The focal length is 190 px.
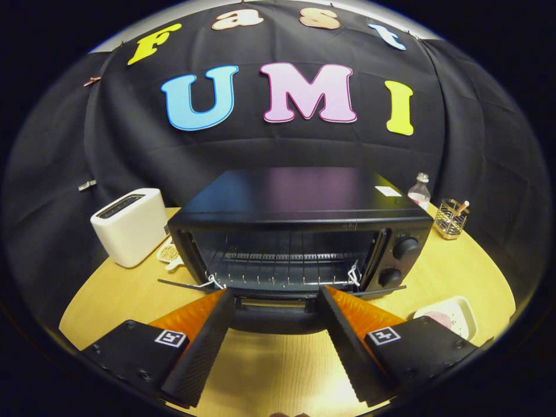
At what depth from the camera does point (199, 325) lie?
0.081m

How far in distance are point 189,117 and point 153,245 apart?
565mm

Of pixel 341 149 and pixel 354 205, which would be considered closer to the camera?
pixel 354 205

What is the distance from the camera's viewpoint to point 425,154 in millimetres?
683

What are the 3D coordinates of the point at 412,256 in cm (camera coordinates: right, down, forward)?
(18.2, 7.1, 20.2)

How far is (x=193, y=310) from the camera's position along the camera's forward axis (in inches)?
3.89

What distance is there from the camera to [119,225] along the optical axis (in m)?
0.313

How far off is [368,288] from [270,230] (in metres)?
0.195

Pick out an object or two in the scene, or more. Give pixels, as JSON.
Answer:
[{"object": "yellow wooden desk", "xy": [270, 371]}, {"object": "plate", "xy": [455, 315]}]

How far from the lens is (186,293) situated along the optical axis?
1.003ft

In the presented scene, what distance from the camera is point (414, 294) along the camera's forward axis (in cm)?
24.9

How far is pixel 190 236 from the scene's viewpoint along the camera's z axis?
0.224 metres

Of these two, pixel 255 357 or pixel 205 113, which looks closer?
pixel 255 357

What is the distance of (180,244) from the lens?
22.3 centimetres

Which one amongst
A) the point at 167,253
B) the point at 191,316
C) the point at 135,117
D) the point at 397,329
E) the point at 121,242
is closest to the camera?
the point at 397,329

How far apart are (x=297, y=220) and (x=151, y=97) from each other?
874 millimetres

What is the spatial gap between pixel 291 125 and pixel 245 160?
235 mm

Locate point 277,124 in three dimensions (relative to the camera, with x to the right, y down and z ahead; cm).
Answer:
(0.0, -36.4, 65.0)
